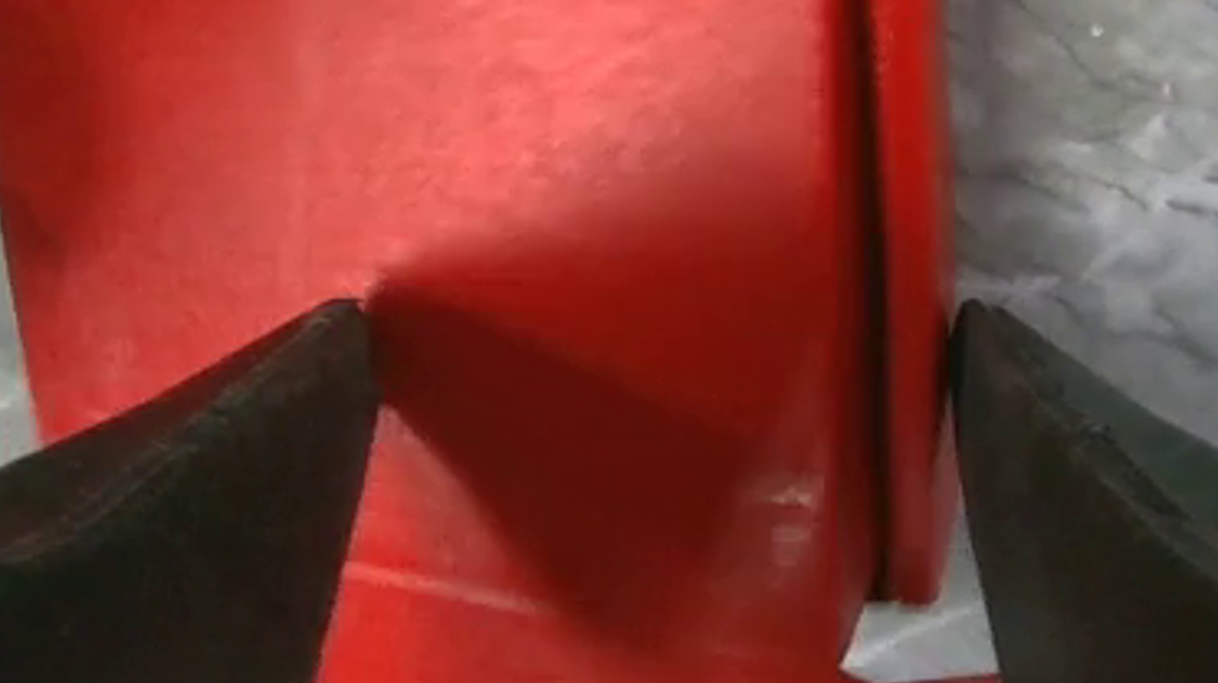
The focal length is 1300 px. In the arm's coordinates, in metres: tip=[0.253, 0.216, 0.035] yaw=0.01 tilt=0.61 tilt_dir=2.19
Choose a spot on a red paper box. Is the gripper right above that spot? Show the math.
Red paper box: pixel (609, 139)
Spot straight below the gripper: (657, 332)
Error right in the picture ~ -0.002 m
Error up in the picture ~ 0.027 m
Picture right, in the arm's axes = (cos(yaw), sin(yaw)) = (cos(0.01), sin(0.01)) = (1.000, 0.010)
Picture up, in the arm's axes = (-sin(yaw), cos(yaw)) = (-0.010, 1.000)
Move = error right * picture right + error up * picture up = -0.002 * (1.000, 0.010) + 0.027 * (-0.010, 1.000) = (-0.002, 0.027) m
Goal = tip + move = (0.253, 0.216) + (-0.002, 0.027) = (0.251, 0.243) m
Length of the move = sqrt((-0.002)**2 + 0.027**2) = 0.027 m
Lined up (within 0.02 m)? 0.027 >= 0.02, so no
